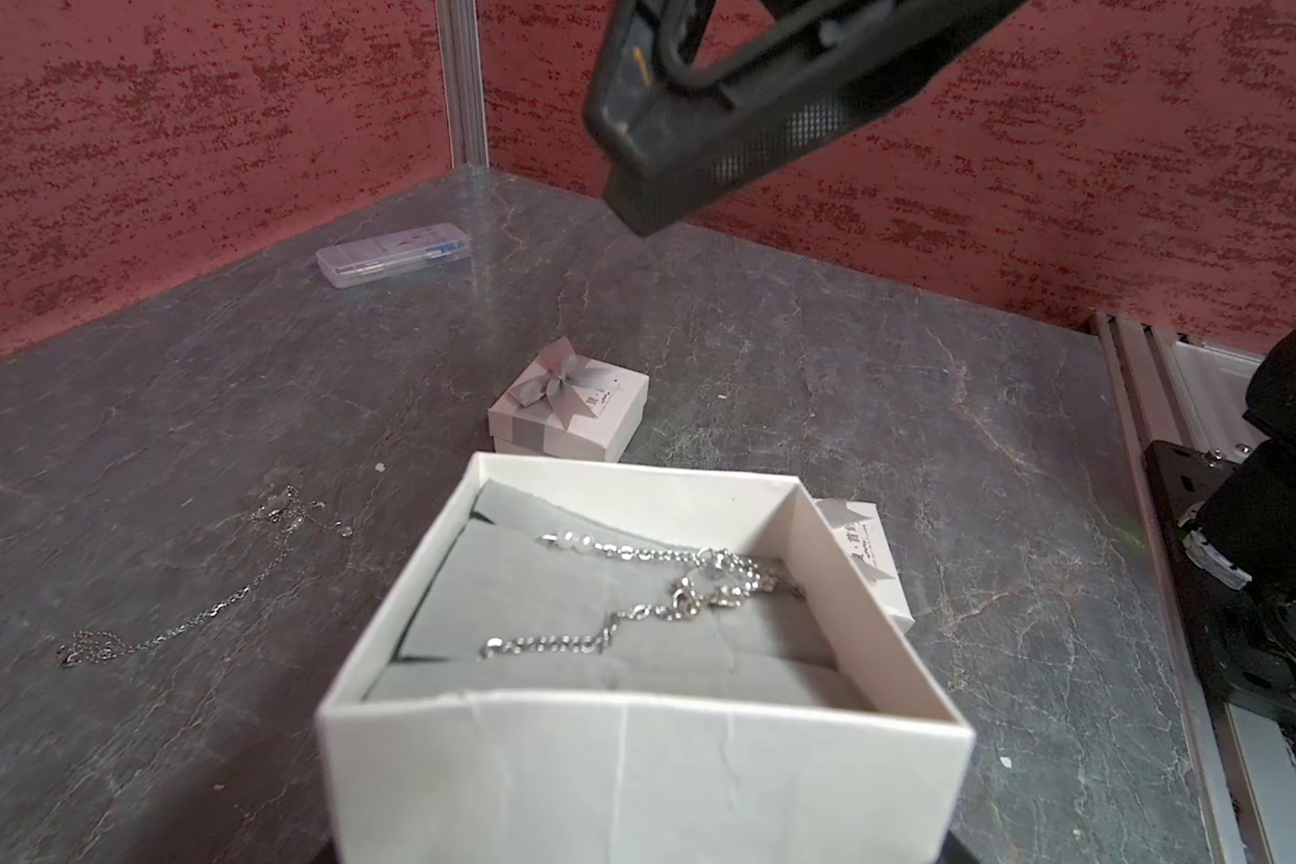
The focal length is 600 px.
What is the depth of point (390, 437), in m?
0.372
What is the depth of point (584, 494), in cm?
12.8
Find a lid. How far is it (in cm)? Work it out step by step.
Position in the image: (568, 411)
Opposite edges: (503, 393), (643, 406)
Span in the image = √((643 - 503)² + (406 - 393)²) = 141 px
Real span ≈ 8.4 cm
Depth = focal length · real span / span in the image = 600 · 8.4 / 141 = 35.7 cm
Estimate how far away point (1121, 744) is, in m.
0.267
